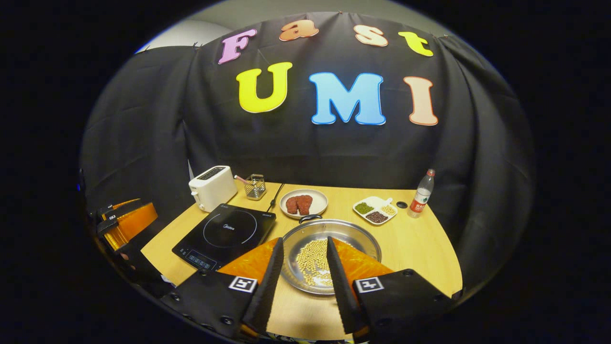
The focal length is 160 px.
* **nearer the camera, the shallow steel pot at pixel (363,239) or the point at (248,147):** the shallow steel pot at pixel (363,239)
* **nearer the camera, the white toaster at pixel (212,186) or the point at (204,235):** the point at (204,235)
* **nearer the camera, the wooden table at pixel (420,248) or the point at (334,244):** the point at (334,244)
